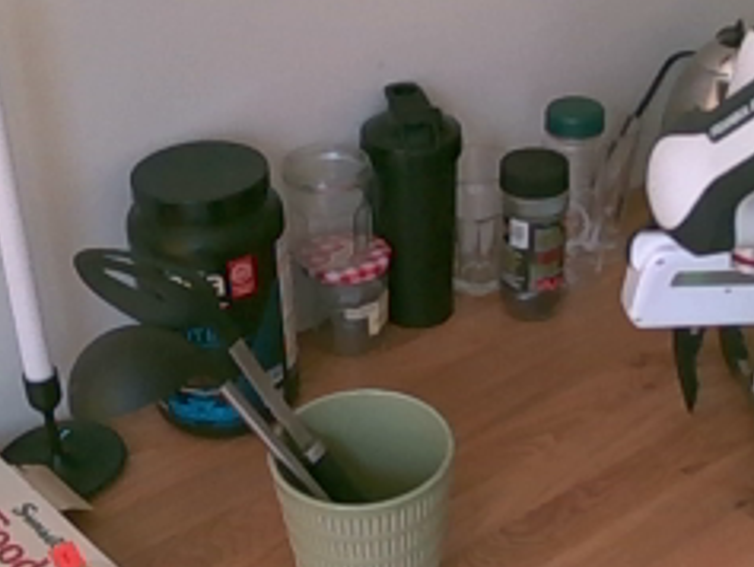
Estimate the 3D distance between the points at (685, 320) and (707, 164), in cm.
24.6
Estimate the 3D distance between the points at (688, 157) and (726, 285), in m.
0.216
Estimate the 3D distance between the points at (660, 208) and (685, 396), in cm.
27.5
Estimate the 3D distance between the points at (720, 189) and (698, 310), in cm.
24.2
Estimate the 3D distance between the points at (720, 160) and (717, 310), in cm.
25.7
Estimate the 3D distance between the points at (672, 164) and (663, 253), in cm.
16.2
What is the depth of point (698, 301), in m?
1.010
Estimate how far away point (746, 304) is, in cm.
101.6
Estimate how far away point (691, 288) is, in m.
1.004
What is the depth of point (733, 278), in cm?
100.5
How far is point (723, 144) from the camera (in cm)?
78.2
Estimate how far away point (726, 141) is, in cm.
77.9
